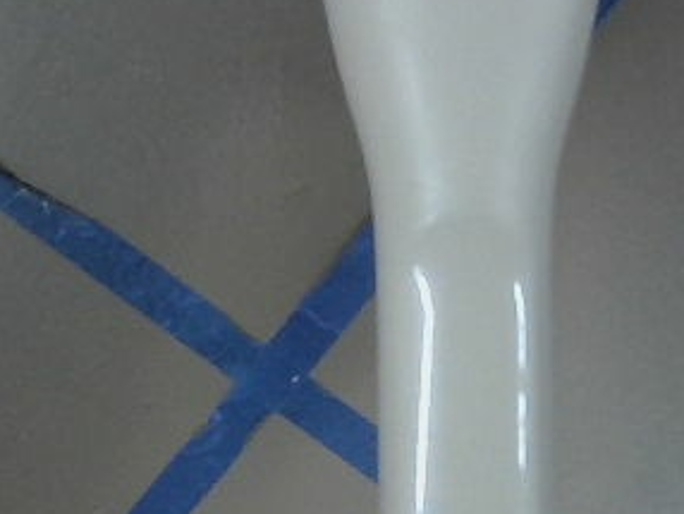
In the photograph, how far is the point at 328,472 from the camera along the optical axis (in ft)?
0.718

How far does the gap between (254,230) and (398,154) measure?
7.2cm

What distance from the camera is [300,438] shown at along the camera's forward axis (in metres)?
0.217

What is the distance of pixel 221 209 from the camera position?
0.672 ft

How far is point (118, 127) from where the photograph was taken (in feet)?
0.663

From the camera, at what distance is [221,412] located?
0.711 feet

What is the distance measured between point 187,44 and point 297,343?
0.059 m

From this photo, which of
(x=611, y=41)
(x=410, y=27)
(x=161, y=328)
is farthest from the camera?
(x=161, y=328)

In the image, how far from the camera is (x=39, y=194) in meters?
0.207

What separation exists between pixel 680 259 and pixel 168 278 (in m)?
0.095

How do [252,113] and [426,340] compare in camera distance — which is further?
[252,113]

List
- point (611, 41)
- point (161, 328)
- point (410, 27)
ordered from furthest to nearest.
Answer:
point (161, 328) → point (611, 41) → point (410, 27)

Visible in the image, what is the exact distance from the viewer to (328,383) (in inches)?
8.39

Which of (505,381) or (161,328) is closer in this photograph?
(505,381)

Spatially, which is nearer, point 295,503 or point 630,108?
point 630,108

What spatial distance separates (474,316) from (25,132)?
10.4 centimetres

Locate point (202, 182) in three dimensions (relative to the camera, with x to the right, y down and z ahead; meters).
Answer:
(-0.025, -0.013, 0.204)

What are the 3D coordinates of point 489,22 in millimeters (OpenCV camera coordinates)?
(18, -28, 134)

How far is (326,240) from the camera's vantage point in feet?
0.672

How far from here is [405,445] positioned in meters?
0.140

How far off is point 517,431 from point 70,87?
0.354 ft

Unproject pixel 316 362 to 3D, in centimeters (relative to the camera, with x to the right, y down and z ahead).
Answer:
(-0.5, 2.0, 21.2)

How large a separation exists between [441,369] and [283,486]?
0.303ft
